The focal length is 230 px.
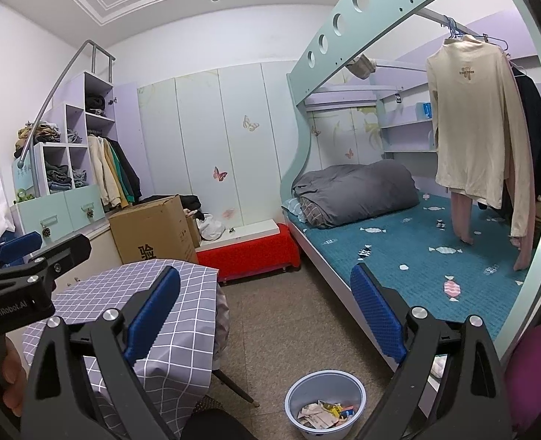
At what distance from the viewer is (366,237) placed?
121.0 centimetres

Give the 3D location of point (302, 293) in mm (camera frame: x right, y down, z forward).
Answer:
(228, 519, 1543)

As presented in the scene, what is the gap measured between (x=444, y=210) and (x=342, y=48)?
1.210 meters

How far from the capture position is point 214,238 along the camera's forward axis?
181.5cm

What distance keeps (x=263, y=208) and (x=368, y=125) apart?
4.402 ft

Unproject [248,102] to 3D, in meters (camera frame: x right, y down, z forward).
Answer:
(-0.191, -1.023, 1.810)

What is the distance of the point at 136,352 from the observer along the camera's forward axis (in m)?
0.069

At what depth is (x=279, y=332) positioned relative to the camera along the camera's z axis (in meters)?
1.212

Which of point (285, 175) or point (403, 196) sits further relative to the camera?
point (285, 175)

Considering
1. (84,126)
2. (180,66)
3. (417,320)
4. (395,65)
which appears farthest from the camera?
(180,66)

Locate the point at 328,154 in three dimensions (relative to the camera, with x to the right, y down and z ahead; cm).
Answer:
(54.3, -60.6, 202.1)

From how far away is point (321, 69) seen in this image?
113.6cm

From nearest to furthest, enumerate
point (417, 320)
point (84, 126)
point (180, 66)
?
1. point (417, 320)
2. point (84, 126)
3. point (180, 66)

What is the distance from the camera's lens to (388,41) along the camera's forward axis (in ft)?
4.613

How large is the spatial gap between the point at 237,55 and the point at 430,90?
1.742m

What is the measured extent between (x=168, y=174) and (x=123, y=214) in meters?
0.753

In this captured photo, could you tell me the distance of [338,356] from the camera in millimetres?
940

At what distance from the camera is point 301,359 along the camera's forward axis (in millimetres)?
980

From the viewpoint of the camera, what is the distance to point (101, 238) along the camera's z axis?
1109mm

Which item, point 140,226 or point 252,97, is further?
point 252,97

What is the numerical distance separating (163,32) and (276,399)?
293.4 cm

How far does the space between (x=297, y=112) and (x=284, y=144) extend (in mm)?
320

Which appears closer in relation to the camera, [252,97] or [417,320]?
[417,320]
